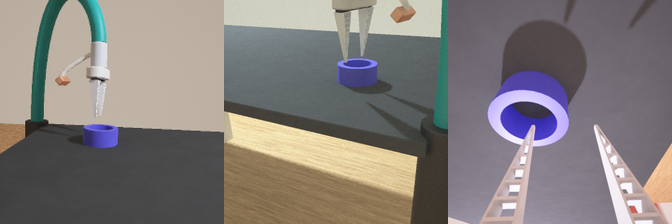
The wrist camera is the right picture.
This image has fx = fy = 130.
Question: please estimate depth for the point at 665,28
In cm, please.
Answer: 14.9

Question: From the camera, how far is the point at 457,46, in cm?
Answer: 16.2

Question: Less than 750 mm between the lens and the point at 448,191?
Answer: Yep.

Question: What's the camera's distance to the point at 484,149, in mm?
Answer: 310

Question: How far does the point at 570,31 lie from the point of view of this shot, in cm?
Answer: 15.1

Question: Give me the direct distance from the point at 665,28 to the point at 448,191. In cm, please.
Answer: 73.6

